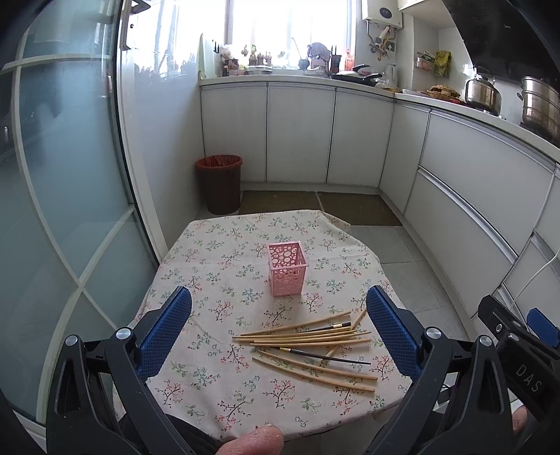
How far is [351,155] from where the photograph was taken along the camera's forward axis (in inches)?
51.42

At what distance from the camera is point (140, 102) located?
512 mm

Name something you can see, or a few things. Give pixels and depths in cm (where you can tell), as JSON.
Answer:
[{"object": "red-lined bin", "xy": [219, 183], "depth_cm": 110.1}, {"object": "pink perforated holder", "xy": [287, 268], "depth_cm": 42.0}, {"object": "glass door", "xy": [63, 196]}, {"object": "small table", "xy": [196, 371], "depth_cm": 31.3}]

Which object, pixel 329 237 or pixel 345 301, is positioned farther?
pixel 329 237

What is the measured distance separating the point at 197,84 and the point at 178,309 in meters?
1.30

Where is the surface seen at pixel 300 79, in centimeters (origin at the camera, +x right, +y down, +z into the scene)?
(11.4, -85.1, 102.1)

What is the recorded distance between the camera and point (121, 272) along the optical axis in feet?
1.26

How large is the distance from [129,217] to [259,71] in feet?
4.78

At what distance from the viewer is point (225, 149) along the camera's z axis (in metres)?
1.27

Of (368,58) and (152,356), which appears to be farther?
(368,58)

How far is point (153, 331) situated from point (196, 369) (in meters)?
0.34

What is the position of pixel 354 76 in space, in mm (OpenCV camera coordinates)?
(494, -1009, 1108)

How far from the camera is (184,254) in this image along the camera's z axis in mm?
580

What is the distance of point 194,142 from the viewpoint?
1.08m

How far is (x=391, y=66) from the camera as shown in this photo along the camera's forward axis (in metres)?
1.22

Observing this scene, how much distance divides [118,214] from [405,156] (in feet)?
4.41

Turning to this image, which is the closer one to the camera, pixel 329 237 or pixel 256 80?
pixel 329 237

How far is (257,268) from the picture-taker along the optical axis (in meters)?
0.55
